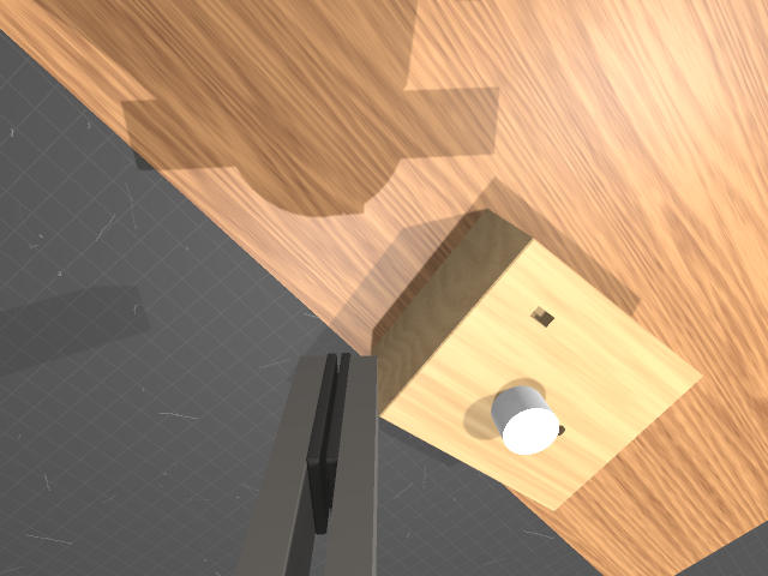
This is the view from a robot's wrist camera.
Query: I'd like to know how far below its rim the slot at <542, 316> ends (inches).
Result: 0.2 inches
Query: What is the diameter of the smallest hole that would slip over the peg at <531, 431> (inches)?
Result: 0.7 inches
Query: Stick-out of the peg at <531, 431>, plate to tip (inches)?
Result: 0.5 inches
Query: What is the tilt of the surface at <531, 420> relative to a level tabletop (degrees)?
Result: 0°
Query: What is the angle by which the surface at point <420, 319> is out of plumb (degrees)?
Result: 0°
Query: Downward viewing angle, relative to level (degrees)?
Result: 67°
